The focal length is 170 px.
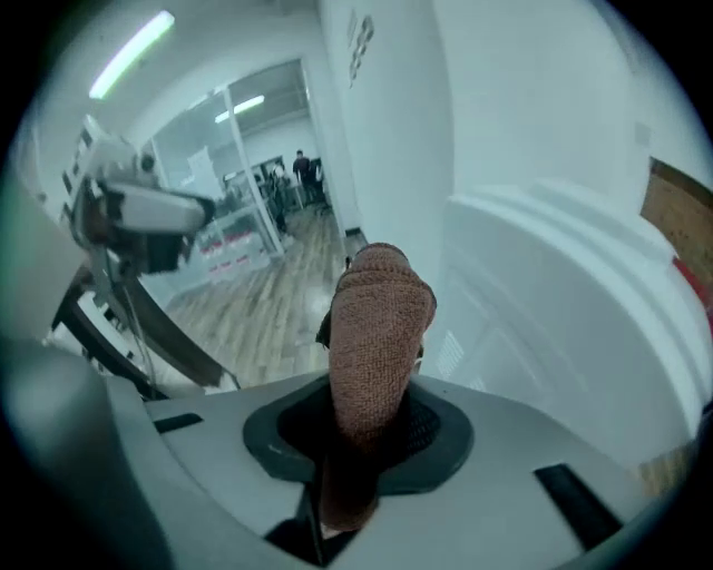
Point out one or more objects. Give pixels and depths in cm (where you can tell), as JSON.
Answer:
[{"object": "water dispenser", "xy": [557, 333]}, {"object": "brown knitted cloth", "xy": [377, 324], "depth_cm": 7.4}]

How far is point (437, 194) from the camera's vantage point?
369mm

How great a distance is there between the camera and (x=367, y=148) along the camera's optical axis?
83.6 centimetres

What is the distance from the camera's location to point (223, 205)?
5.815 ft

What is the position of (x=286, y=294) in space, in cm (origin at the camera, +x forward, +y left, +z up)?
(152.6, 69.4, -7.0)

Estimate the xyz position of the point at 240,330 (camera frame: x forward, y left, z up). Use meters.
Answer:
(1.264, 1.042, -0.375)

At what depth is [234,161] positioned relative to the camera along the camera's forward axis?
1518 millimetres

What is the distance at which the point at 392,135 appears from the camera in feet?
1.57

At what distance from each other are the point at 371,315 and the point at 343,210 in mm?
2214

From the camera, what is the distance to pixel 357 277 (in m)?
0.08

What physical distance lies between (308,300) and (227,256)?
4.983 feet

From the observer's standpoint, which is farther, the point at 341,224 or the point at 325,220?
the point at 325,220

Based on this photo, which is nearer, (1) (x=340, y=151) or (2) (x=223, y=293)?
(1) (x=340, y=151)

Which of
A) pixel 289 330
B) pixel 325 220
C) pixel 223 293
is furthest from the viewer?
pixel 325 220

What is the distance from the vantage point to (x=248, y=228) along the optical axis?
2.03m

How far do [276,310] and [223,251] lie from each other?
4.525 feet

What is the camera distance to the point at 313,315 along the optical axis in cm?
124.7

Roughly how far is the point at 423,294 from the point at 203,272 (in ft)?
9.95
